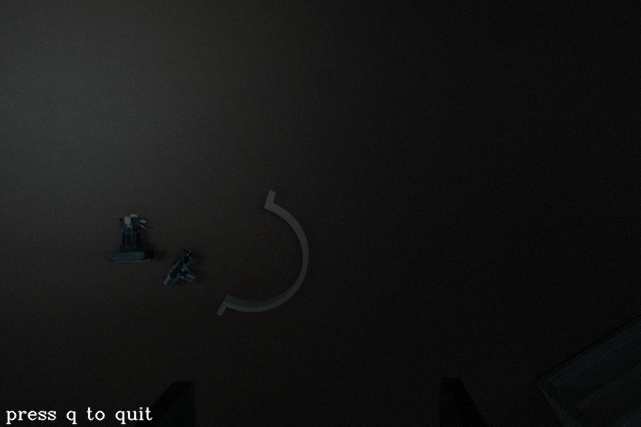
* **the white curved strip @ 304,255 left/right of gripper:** Left.
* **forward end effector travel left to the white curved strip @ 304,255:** 17 inches.
